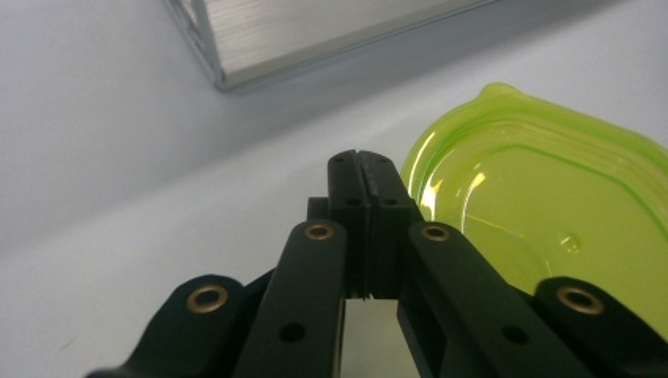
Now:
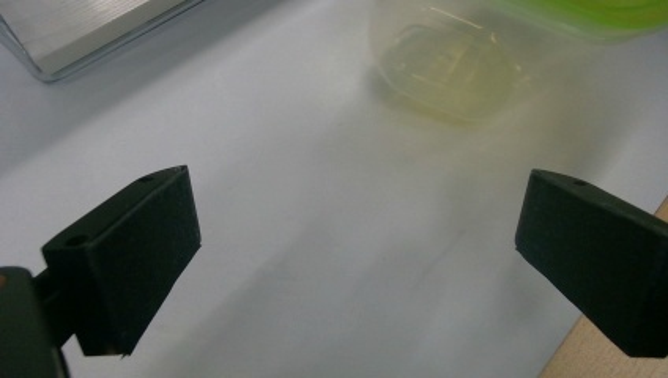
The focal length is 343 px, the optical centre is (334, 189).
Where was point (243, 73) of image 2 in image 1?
[409, 132]
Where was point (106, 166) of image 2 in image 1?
[283, 194]
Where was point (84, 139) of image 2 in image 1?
[259, 160]
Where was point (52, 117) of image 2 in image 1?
[228, 128]
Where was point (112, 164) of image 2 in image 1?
[289, 194]
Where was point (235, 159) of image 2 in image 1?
hidden
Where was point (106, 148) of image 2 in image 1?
[281, 176]
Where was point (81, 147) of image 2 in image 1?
[257, 168]
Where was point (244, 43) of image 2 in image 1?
[409, 100]
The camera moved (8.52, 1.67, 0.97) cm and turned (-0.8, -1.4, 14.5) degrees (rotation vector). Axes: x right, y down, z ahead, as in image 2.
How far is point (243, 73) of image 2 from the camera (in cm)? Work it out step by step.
In image 1: (409, 132)
Lens distortion: small
With the camera's turn undone = (409, 132) rotated by (0.8, 1.4, -14.5) degrees = (401, 109)
Parallax in x = 401 - 243 = 158 px
Pixels from centre = 401 - 334 = 67 px
Depth = (focal length * move right - pixels from centre * move ahead) / parallax = (343 * 8.52 - 67 * 0.97) / 158 = (2922.36 - 64.99) / 158 = 2857.37 / 158 = 18.1 cm
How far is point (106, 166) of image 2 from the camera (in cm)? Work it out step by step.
In image 1: (283, 194)
Lens distortion: small
With the camera's turn undone = (283, 194) rotated by (0.8, 1.4, -14.5) degrees = (294, 201)
Parallax in x = 294 - 106 = 188 px
Pixels from centre = 294 - 334 = -40 px
Depth = (focal length * move right - pixels from centre * move ahead) / parallax = (343 * 8.52 - (-40) * 0.97) / 188 = (2922.36 - (-38.8)) / 188 = 2961.16 / 188 = 15.8 cm
